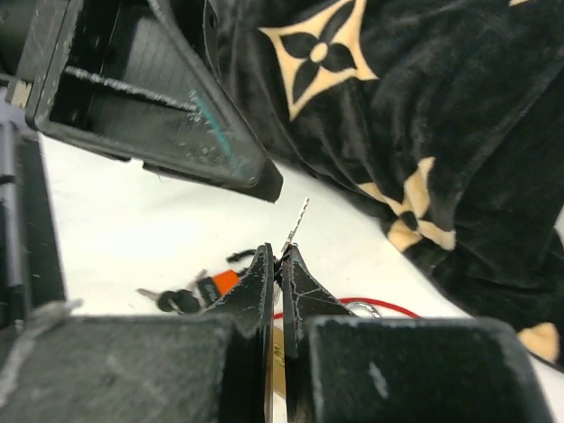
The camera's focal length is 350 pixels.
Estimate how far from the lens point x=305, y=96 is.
About 41.6 centimetres
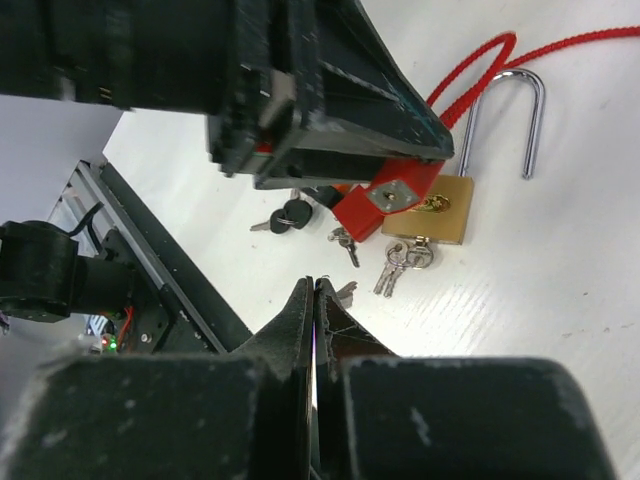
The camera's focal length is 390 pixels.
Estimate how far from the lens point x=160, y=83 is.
About 13.7 centimetres
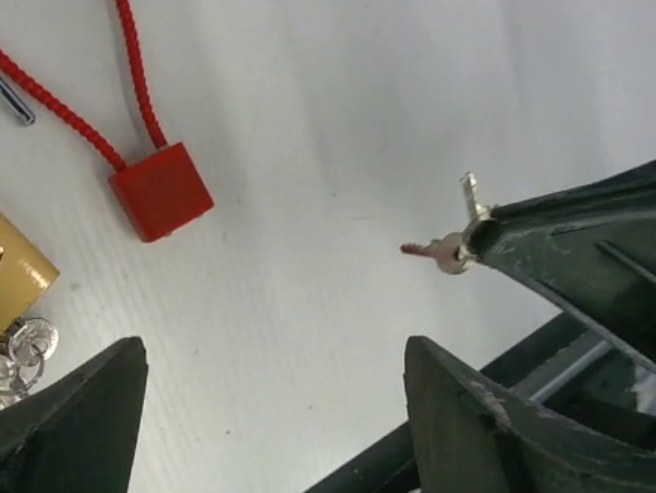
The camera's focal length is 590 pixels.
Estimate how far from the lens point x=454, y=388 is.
About 10.7 centimetres
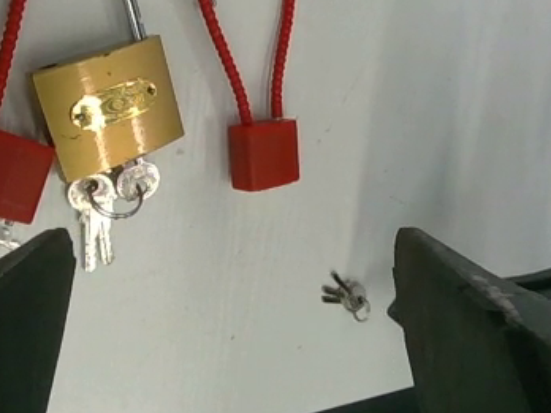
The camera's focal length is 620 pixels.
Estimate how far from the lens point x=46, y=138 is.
About 23.7 centimetres
